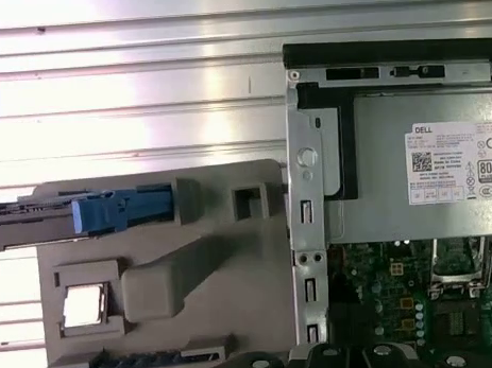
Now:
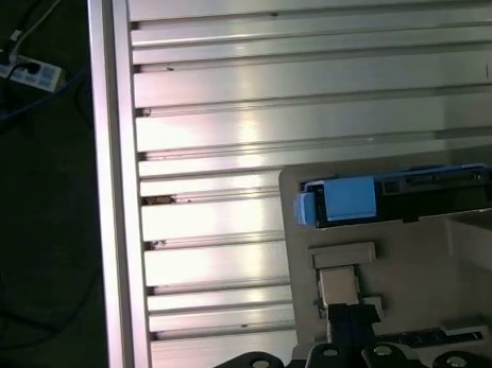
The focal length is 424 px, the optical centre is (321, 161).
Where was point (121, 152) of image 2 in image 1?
out of view
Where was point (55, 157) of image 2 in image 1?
out of view
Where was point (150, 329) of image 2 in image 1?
out of view
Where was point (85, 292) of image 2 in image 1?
hidden
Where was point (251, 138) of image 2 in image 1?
[12, 154]
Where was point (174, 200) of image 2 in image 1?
out of view
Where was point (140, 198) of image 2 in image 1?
out of view
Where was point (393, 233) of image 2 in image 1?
[145, 251]
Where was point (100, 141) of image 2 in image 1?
out of view
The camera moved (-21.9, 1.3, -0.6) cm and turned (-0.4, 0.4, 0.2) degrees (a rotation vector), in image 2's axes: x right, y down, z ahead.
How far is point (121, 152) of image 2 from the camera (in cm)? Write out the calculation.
In image 1: out of view, so can't triangulate
Depth ≈ 37.5 cm
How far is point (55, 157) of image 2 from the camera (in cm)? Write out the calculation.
In image 1: out of view, so can't triangulate
Depth ≈ 118.7 cm
